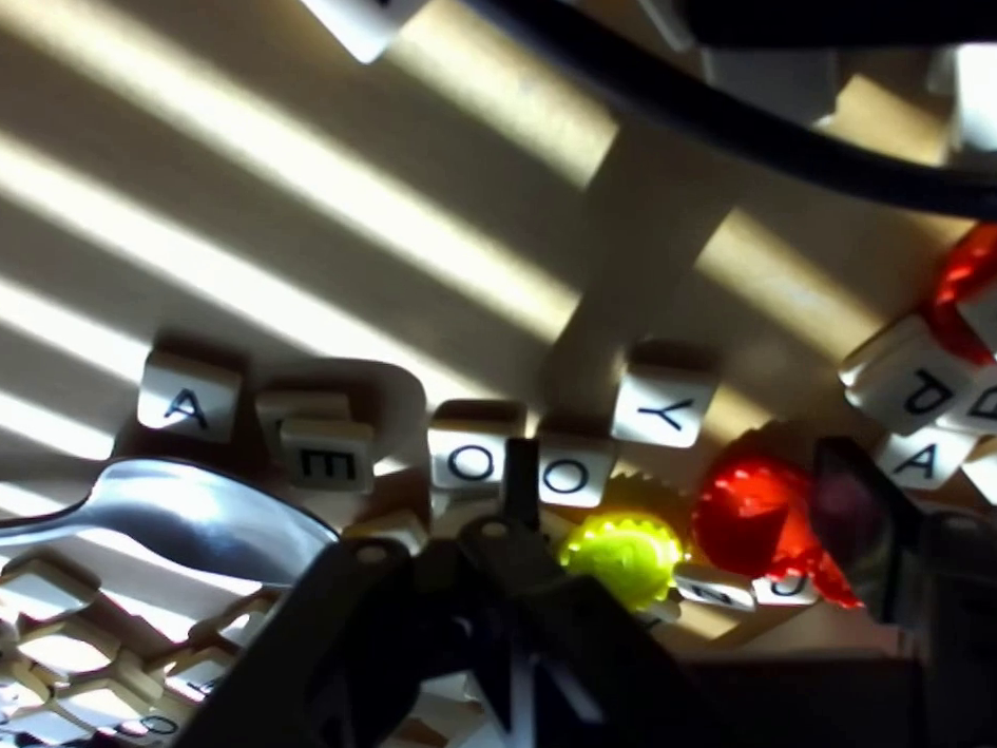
Query: Want the spoon at (x=190, y=513) closer to the image centre? Push it from which side, right or left?
Result: left
Query: Taking x to grow rightward, would the offset dx = x_object - x_centre for the spoon at (x=190, y=513) be negative or positive?
Result: negative
Query: Tearing strips off a print of this image starting at its bottom, which of the spoon at (x=190, y=513) or the white tile at (x=190, y=388) is torn away first?
Result: the spoon
